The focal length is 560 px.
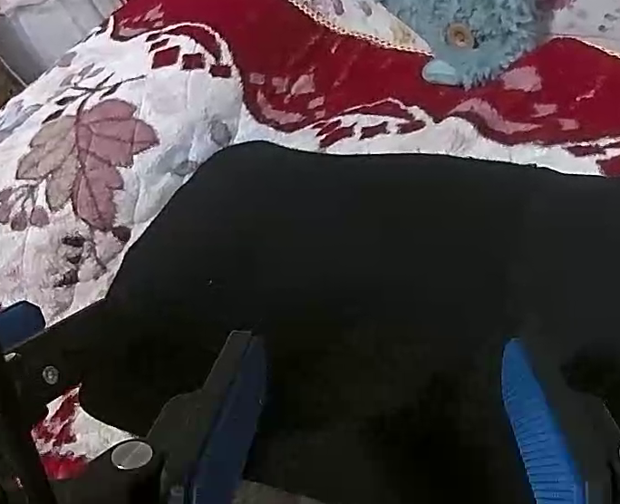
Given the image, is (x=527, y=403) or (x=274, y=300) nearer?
(x=527, y=403)

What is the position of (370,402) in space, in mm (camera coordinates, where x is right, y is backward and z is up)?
(18, -170, -47)

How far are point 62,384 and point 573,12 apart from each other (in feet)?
1.362

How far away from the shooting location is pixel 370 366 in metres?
0.177

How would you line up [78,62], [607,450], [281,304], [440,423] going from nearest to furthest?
1. [607,450]
2. [440,423]
3. [281,304]
4. [78,62]

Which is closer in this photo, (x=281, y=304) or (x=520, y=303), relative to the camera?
(x=520, y=303)

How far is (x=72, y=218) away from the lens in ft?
1.593

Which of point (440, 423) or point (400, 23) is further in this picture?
point (400, 23)

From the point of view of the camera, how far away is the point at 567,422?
0.085 metres

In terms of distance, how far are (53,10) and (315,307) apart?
143.0 cm

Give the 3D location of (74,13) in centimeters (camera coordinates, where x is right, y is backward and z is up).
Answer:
(-63.5, -128.6, 60.6)

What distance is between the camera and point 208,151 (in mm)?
529

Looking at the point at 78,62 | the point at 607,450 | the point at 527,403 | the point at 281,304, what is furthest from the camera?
the point at 78,62

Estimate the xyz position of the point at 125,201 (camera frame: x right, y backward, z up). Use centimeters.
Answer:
(-17.1, -49.7, 4.4)

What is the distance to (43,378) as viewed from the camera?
143 mm

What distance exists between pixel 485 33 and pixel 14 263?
0.465m

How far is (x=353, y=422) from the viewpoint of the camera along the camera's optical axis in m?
0.169

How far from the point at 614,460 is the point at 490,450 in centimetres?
7.5

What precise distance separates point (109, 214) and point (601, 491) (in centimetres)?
48.6

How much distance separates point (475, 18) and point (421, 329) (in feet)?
1.119

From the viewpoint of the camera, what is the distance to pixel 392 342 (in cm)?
17.8

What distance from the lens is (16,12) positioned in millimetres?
1263

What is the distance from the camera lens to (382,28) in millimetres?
529
